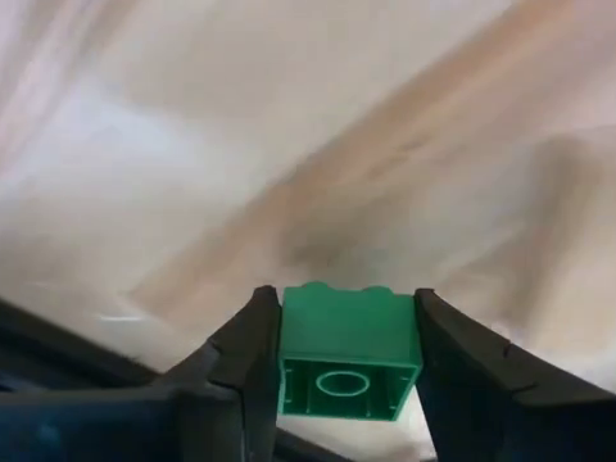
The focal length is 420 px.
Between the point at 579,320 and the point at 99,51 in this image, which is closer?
the point at 99,51

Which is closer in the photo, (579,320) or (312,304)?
(312,304)

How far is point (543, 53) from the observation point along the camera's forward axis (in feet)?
0.28

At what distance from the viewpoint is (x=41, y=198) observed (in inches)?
4.29

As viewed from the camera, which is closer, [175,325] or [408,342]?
[408,342]

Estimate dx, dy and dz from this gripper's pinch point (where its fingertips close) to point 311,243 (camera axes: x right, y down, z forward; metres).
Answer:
(-0.010, -0.017, 0.012)

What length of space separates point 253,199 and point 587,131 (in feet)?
0.27

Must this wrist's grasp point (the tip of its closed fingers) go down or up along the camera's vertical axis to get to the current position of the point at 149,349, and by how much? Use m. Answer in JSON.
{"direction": "down", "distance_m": 0.026}

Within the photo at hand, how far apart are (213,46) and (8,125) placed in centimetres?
5.2

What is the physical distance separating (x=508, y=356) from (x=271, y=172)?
6.6cm

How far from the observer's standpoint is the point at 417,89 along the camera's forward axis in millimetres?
90

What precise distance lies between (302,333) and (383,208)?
0.04 metres

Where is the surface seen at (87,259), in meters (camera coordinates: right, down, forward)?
(-0.066, 0.009, 0.125)

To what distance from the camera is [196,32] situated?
0.267 feet

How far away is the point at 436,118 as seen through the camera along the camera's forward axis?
0.311 ft

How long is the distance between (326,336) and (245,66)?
6.0cm

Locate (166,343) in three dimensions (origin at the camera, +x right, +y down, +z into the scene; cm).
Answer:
(-5.4, 4.3, 15.8)

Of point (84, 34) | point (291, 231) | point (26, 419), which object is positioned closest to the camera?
point (26, 419)

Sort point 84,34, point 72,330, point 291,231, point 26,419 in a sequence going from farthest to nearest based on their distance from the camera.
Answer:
1. point 72,330
2. point 291,231
3. point 84,34
4. point 26,419

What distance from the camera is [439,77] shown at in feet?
0.29

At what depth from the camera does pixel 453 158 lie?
102 mm

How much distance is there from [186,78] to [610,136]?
97mm

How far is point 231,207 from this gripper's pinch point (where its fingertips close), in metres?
0.04

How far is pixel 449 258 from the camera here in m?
0.13

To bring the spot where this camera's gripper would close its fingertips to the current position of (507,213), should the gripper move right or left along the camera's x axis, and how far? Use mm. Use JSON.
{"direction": "right", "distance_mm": 44}

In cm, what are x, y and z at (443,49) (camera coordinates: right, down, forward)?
(2.7, -3.7, 8.4)

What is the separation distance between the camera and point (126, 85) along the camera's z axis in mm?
88
